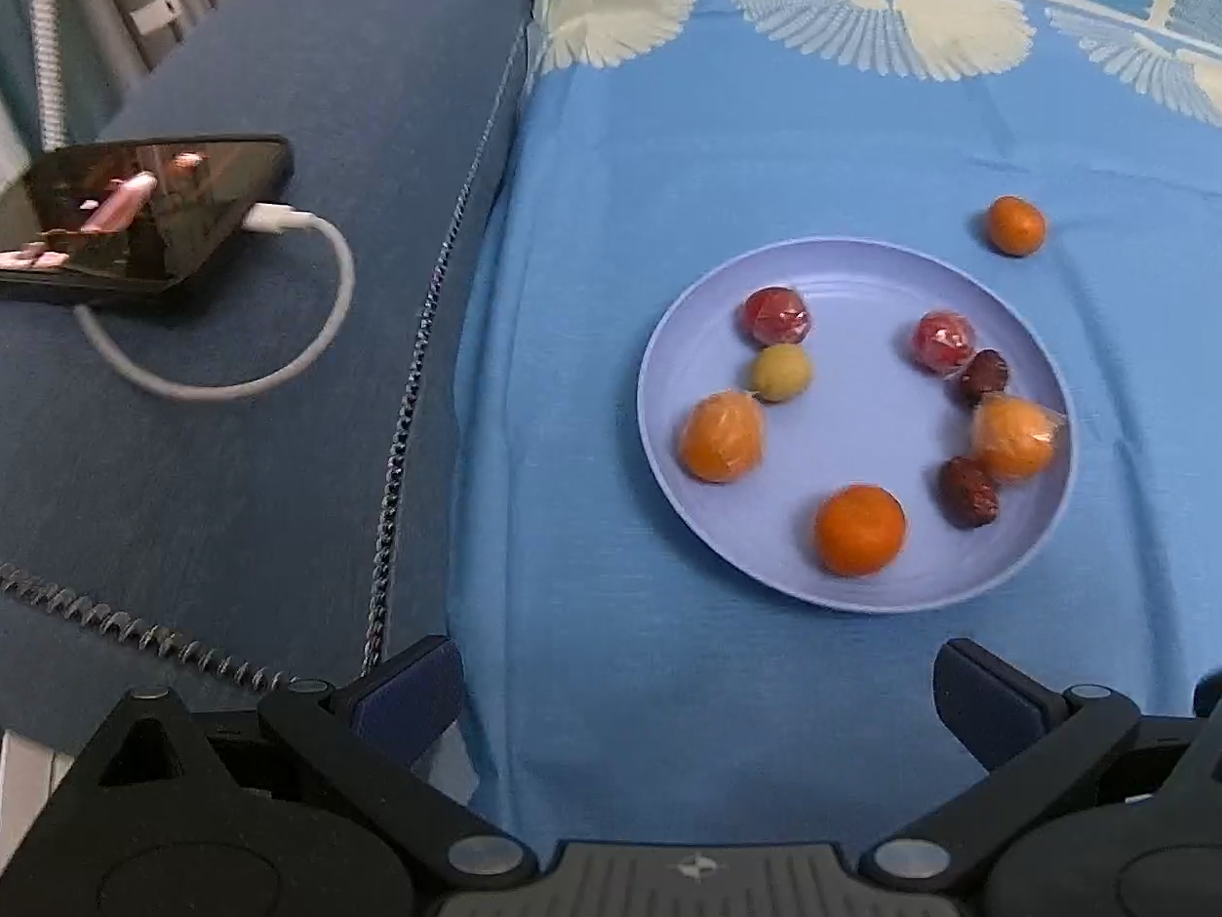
Operator: If the small orange located at (1015,224) shifted slightly right in the frame, would the horizontal distance between the small orange located at (1015,224) and the phone shrink?
Robot: No
Operator: Would lifting the phone straight up in the picture leave it on the left side of the image?
Robot: Yes
Operator: In a vertically flipped version of this photo, is the small orange located at (1015,224) on the right or left?
Robot: Right
Operator: Suppose you list the objects from nearest to farthest relative to the camera. Is the small orange located at (1015,224) listed later than the phone?
Robot: Yes
Operator: If both were the same real size, which would look bigger in the photo: the small orange located at (1015,224) or the phone?
Robot: The phone
